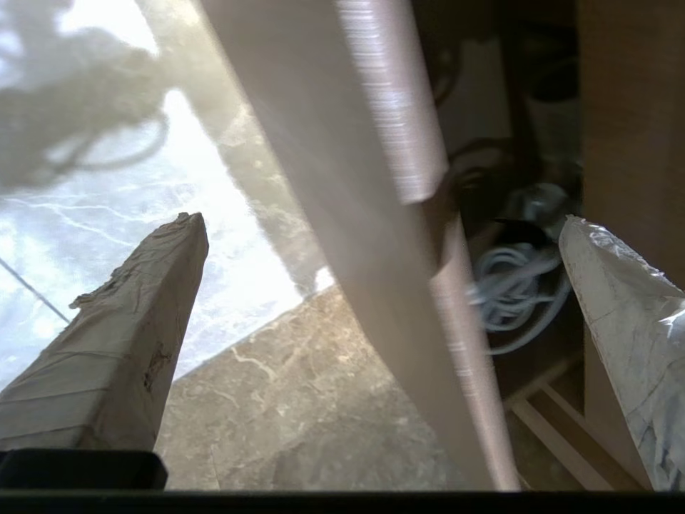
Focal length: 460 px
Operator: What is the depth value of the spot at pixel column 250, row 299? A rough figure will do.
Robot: About 73 cm.
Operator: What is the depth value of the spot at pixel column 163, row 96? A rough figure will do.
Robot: About 55 cm.
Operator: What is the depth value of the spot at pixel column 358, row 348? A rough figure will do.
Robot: About 69 cm.
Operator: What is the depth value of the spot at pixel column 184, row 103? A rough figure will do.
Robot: About 56 cm.
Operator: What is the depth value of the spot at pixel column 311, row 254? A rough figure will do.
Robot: About 75 cm.
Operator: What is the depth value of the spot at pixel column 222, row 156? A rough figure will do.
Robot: About 61 cm.
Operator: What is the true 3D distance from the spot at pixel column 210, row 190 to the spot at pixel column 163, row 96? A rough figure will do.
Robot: About 13 cm.
